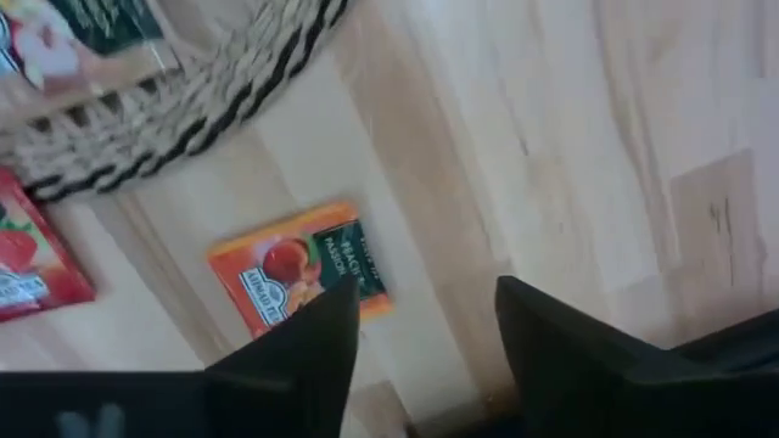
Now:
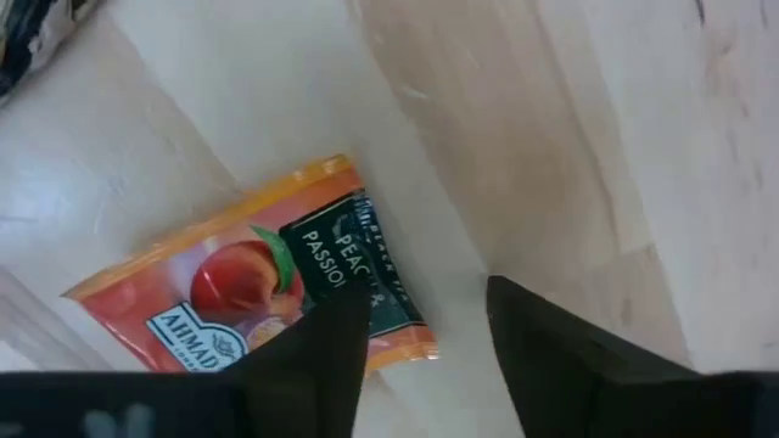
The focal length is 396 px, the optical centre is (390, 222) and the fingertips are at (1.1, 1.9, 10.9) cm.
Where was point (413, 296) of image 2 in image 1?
[381, 276]
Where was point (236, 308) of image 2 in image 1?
[285, 273]
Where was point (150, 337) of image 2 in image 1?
[238, 282]
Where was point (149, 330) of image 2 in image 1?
[238, 278]
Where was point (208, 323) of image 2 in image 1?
[269, 279]
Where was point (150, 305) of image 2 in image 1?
[241, 266]
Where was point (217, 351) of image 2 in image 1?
[270, 295]
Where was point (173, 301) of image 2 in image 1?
[254, 265]
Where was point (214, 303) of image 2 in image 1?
[274, 269]
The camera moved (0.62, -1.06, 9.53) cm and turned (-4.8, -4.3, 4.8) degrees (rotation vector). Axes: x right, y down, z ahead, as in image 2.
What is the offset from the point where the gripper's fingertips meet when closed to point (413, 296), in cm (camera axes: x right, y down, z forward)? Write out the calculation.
In image 1: (381, 276)
Lens distortion: small
Without the rotation = (381, 276) rotated by (4.8, 4.3, -4.8) degrees = (414, 242)
Disparity in y = 242 - 296 = -54 px
Pixels from centre = 242 - 222 = 20 px
Depth = (focal length * move down - pixels from centre * move ahead) / disparity = (396 * (-1.06) - 20 * 9.53) / (-54) = (-419.76 - 190.6) / (-54) = -610.36 / (-54) = 11.3 cm
Right of the camera = (x - centre x) * depth / focal length = (413 - 390) * 11.3 / 396 = 0.7 cm
Down from the camera = (y - centre y) * depth / focal length = (296 - 222) * 11.3 / 396 = 2.1 cm
From the fingertips = (right, down, depth) - fingertips = (0.7, 2.1, 11.3) - (1.1, 1.9, 10.9) = (-0.4, 0.2, 0.4) cm
Between the fingers? yes
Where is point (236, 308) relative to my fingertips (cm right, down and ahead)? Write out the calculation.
In image 1: (285, 273)
Lens distortion: small
Without the rotation = (285, 273) rotated by (4.8, 4.3, -4.8) degrees = (320, 246)
Disparity in x = 320 - 236 = 84 px
Pixels from centre = 320 - 390 = -70 px
Depth = (focal length * move right - pixels from centre * move ahead) / disparity = (396 * 0.62 - (-70) * 9.53) / 84 = (245.52 - (-667.1)) / 84 = 912.62 / 84 = 10.9 cm
Right of the camera = (x - centre x) * depth / focal length = (236 - 390) * 10.9 / 396 = -4.2 cm
Down from the camera = (y - centre y) * depth / focal length = (308 - 222) * 10.9 / 396 = 2.4 cm
From the fingertips = (right, down, depth) - fingertips = (-4.2, 2.4, 10.9) - (1.1, 1.9, 10.9) = (-5.3, 0.5, 0.0) cm
Between the fingers? no
